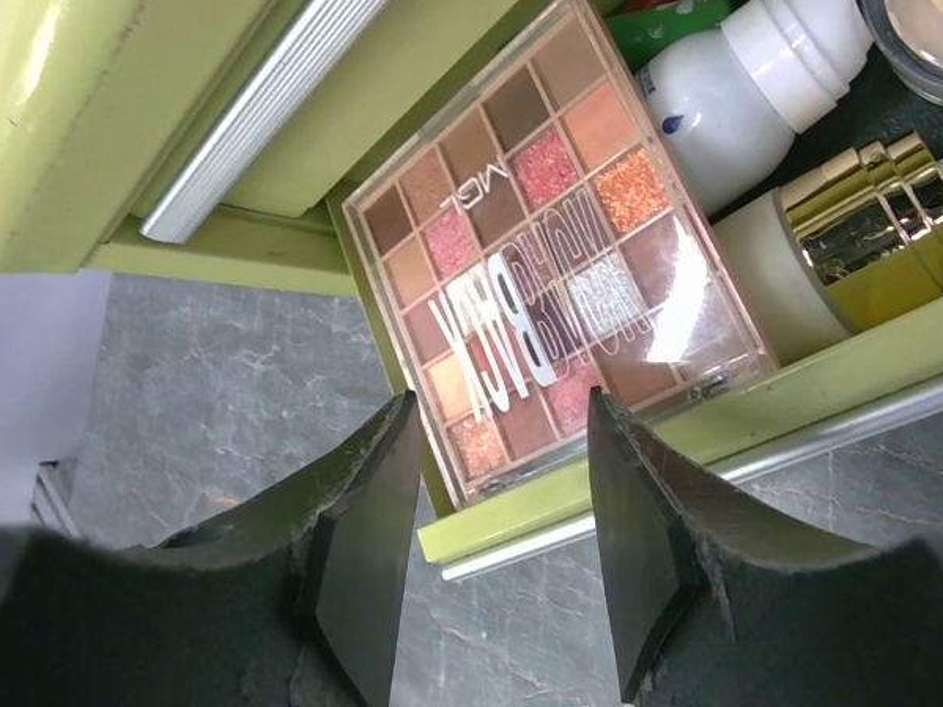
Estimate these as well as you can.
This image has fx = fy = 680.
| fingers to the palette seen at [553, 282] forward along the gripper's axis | 41 mm |
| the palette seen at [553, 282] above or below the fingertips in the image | above |
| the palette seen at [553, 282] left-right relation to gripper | right |
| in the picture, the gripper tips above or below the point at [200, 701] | above |
